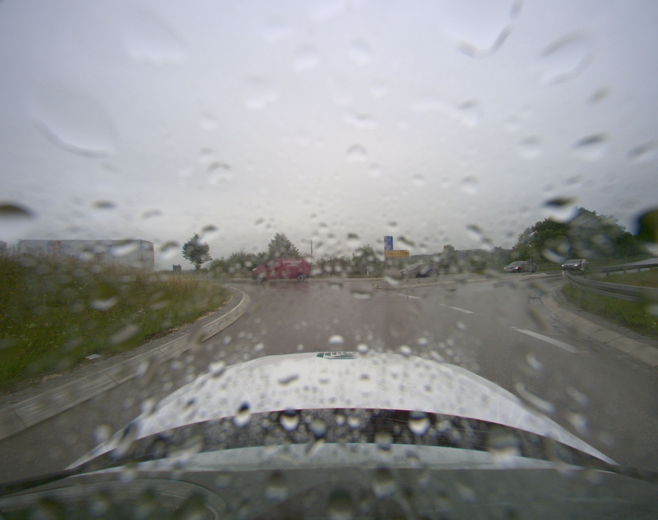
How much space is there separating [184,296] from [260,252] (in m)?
29.8

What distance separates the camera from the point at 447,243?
126 feet

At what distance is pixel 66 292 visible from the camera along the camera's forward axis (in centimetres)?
620

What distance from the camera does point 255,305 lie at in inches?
347

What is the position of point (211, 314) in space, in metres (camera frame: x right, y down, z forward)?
(-3.25, 1.46, 6.53)

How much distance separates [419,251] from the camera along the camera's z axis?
1575 centimetres

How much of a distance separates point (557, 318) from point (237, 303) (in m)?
9.02

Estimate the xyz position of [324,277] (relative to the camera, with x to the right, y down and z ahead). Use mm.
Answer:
(-842, 1791, 23195)

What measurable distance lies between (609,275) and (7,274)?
26.1m

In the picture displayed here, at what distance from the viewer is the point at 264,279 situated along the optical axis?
1999 centimetres

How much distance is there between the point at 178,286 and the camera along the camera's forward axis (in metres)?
8.31

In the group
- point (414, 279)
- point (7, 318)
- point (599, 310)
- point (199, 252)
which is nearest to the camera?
point (7, 318)

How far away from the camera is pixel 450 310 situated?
734 centimetres

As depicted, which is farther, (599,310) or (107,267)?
(107,267)

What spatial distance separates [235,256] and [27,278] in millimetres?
29013

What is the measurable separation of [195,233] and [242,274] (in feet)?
41.7

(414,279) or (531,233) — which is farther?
(531,233)

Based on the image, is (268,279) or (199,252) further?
(199,252)

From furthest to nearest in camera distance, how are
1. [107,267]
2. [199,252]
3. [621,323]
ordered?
1. [199,252]
2. [107,267]
3. [621,323]

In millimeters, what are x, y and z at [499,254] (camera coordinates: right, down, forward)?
(30079, -697, 44527)

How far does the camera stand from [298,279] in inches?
893

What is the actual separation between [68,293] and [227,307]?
11.9ft

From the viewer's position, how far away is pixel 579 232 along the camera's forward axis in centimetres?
6068
